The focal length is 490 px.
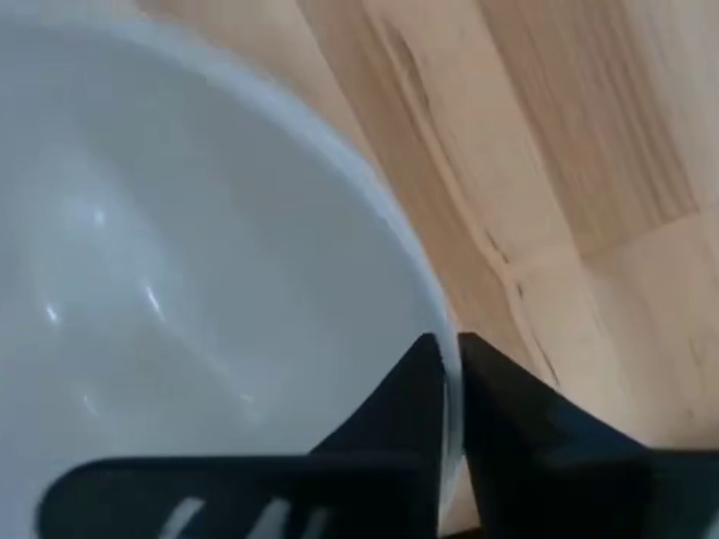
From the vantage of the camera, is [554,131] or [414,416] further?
[554,131]

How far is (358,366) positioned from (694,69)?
0.407ft

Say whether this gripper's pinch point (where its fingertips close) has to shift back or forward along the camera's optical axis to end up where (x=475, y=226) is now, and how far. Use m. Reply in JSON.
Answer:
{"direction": "forward", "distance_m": 0.048}

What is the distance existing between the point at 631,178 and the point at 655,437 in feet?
0.339

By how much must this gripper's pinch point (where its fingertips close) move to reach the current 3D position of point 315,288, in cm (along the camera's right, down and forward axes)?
(-3.3, -1.3, 3.1)

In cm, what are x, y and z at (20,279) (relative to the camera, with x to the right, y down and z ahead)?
(-9.7, 0.3, 14.8)

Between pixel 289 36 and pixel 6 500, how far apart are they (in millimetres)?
153

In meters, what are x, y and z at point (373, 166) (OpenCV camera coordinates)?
(0.005, -0.032, 0.154)

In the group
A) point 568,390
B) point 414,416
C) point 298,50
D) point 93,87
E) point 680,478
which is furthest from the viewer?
point 568,390

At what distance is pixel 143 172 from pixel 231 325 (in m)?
0.051

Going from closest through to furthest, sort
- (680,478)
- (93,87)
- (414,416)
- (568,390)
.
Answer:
(680,478) < (414,416) < (93,87) < (568,390)

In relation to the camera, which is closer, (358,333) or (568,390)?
(358,333)

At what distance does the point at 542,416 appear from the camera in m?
0.064

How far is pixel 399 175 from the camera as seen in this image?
6.06 inches

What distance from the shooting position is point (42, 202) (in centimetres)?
14.1

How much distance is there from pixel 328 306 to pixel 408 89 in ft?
0.222

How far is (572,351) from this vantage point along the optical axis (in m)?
0.167

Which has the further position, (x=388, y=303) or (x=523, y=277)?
(x=523, y=277)

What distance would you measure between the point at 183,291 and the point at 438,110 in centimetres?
9.6

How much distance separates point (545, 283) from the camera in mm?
159

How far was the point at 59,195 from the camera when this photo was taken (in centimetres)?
14.1

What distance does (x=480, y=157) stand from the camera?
147 mm

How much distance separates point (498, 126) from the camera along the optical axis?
14.2 cm

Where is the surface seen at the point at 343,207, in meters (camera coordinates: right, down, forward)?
(-0.004, -0.015, 0.123)

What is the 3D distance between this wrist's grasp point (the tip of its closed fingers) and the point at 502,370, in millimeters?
25

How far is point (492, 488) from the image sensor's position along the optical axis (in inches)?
2.89

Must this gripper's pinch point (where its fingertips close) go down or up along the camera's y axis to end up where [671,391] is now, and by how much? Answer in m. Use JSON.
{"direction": "down", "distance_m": 0.026}
